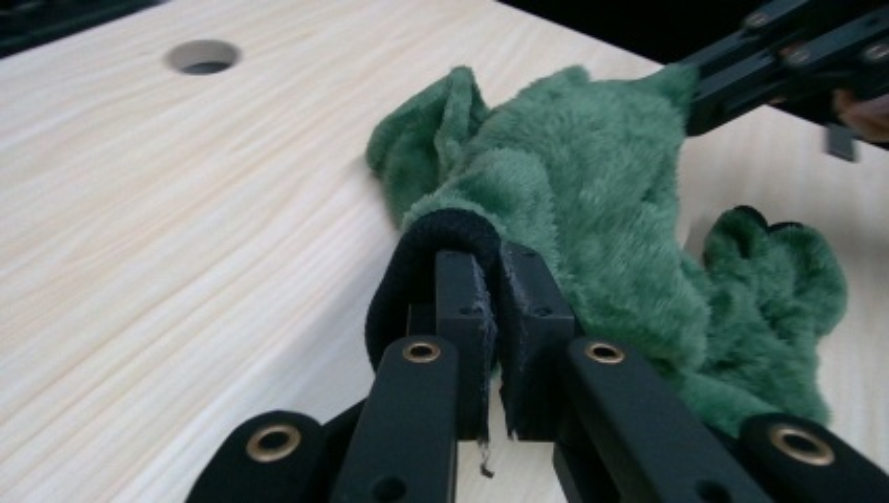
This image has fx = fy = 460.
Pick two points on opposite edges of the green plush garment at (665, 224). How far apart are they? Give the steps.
Actual size ≈ 23.5 cm
Opposite edges: (441, 80), (829, 329)
Size in pixels = √((829 − 441)² + (329 − 80)²) = 461 px
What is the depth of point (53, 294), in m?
0.200
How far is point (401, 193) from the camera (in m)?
0.247
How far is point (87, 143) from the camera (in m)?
0.260
